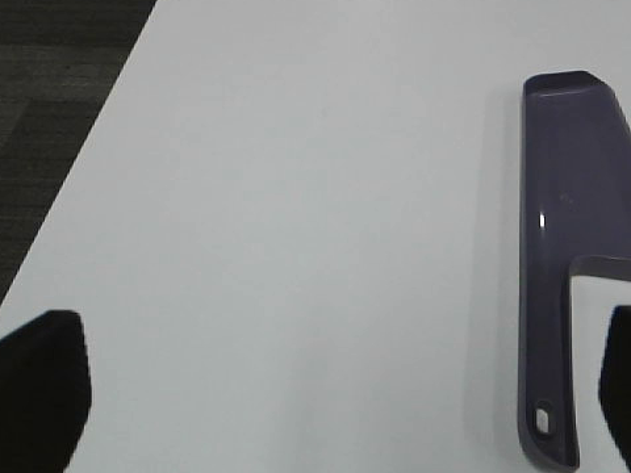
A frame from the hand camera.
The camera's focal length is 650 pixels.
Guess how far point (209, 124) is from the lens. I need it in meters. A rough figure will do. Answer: around 0.55 m
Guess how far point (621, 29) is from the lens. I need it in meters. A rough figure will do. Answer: around 0.60 m
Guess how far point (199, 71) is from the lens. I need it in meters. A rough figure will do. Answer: around 0.59 m
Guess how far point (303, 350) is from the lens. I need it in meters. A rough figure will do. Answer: around 0.42 m
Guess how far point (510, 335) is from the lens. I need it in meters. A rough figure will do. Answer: around 0.42 m
